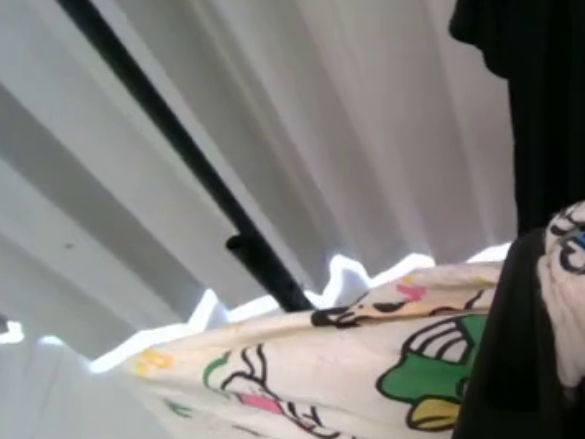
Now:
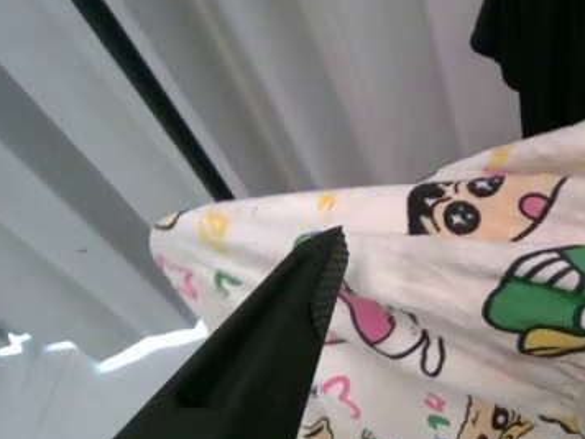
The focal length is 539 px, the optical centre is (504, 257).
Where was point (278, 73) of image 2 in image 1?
[269, 57]
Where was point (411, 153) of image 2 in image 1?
[408, 138]
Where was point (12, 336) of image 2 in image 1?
[11, 323]
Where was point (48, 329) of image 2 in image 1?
[45, 325]
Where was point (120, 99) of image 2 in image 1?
[107, 87]
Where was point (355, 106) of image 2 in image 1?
[350, 90]
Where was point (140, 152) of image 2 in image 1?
[130, 141]
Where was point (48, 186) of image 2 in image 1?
[37, 177]
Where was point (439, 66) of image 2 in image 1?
[435, 48]
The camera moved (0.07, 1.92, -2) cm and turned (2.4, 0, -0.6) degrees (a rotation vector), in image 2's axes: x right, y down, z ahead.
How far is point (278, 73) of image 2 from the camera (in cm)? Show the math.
Same point in image 1: (269, 57)
Lens distortion: small
Corrected for the turn = (269, 57) rotated by (-2.4, 0, 0.6) degrees = (274, 80)
Shift in y = 80 - 73 = 7 px, too small to triangulate
Estimated depth: about 99.5 cm
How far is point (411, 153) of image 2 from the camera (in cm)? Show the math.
Same point in image 1: (408, 138)
Lens distortion: small
Corrected for the turn = (408, 138) rotated by (-2.4, 0, 0.6) degrees = (410, 160)
Shift in y = 160 - 153 = 7 px, too small to triangulate
Estimated depth: about 117.9 cm
